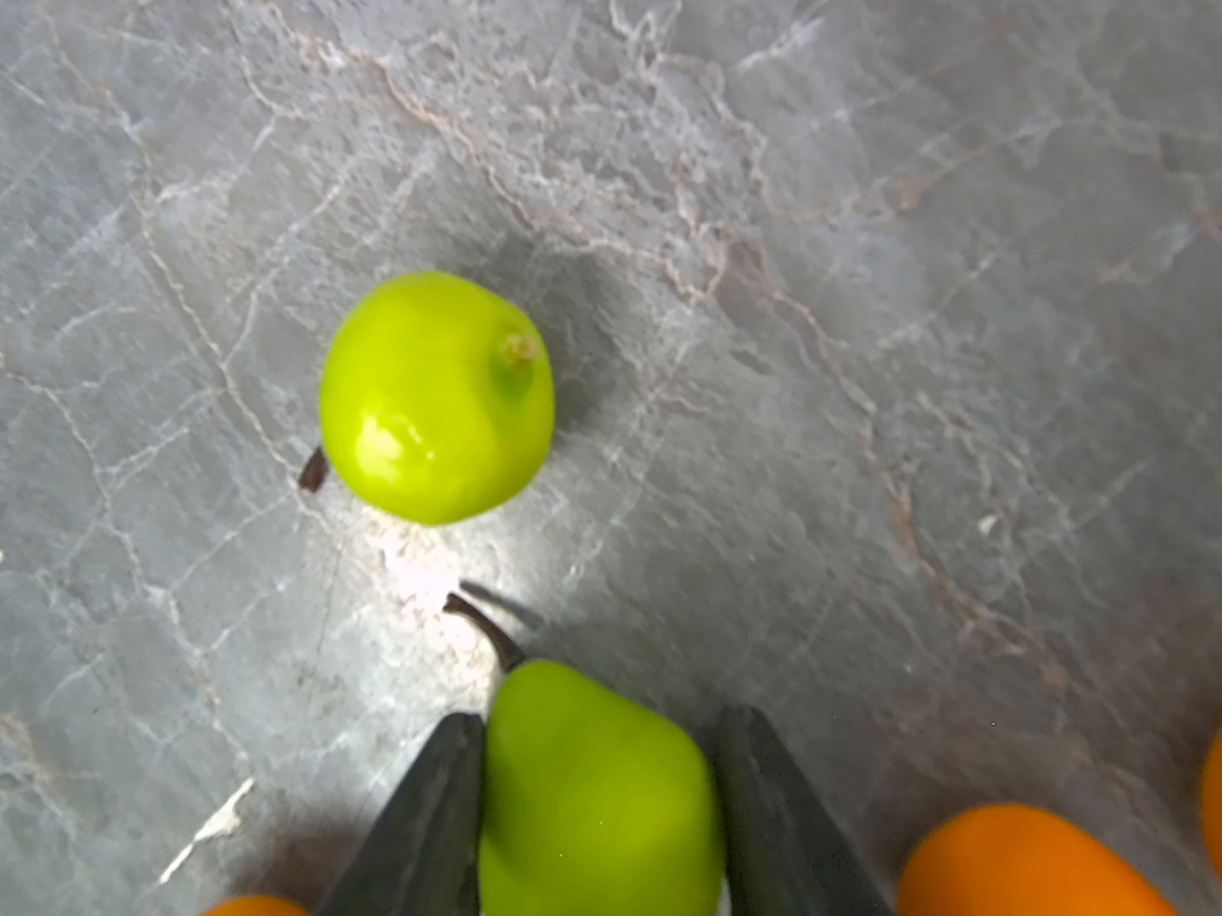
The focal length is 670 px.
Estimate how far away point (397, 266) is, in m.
0.10
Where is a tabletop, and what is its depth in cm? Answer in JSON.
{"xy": [1006, 184], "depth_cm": 9.0}
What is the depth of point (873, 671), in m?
0.09
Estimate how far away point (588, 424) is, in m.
0.10
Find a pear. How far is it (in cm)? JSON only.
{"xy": [594, 812], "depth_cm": 7.6}
